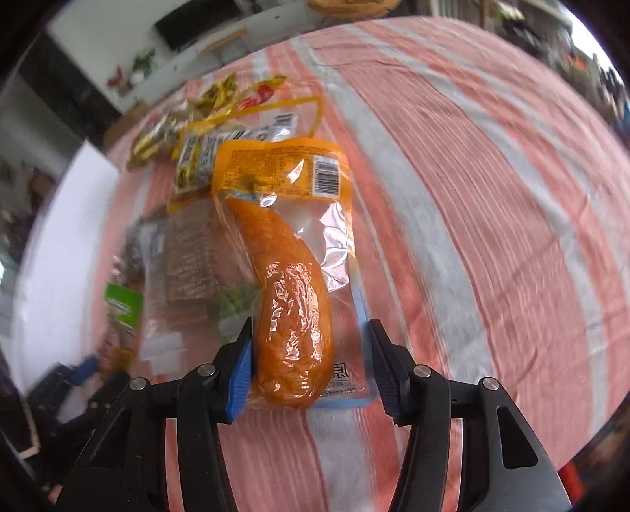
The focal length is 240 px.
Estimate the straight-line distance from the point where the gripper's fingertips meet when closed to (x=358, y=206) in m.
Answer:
0.086

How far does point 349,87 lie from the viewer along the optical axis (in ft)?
0.729

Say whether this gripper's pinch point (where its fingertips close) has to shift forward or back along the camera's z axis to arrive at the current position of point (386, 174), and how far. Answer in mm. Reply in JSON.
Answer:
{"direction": "forward", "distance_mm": 36}

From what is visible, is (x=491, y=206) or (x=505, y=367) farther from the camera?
(x=491, y=206)

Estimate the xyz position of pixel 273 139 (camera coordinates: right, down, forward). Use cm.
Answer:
(-3.1, -10.0, 18.1)

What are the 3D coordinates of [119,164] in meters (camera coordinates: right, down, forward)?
(-0.393, -0.196, 0.351)

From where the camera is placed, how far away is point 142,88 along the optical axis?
5.621ft

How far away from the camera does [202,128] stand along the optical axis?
20.4cm

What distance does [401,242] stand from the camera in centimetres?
14.3

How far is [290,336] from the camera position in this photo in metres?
0.094

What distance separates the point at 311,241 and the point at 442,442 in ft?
0.335

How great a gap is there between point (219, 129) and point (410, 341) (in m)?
0.231

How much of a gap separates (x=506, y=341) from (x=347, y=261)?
4.25 inches

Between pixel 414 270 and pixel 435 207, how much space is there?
4.7 cm

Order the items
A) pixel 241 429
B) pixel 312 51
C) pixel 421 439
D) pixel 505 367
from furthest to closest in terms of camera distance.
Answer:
pixel 312 51, pixel 241 429, pixel 505 367, pixel 421 439

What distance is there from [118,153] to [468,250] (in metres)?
0.678

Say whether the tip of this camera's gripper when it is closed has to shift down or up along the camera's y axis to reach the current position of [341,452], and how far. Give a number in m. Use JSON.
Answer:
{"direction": "down", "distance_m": 0.073}

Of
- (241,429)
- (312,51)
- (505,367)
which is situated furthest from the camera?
(312,51)

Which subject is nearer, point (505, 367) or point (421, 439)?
point (421, 439)

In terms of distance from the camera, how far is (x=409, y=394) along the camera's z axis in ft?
0.222

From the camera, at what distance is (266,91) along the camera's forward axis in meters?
0.245

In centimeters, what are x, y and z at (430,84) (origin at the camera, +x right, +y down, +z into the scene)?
(13.3, -19.7, 19.4)

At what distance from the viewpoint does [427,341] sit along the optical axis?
4.65 inches

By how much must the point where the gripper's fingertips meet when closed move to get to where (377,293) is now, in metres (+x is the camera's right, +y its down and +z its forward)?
(0.037, -0.018, 0.008)

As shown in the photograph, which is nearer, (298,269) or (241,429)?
(298,269)

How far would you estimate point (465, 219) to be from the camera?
0.135 m

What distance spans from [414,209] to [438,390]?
11.8 cm
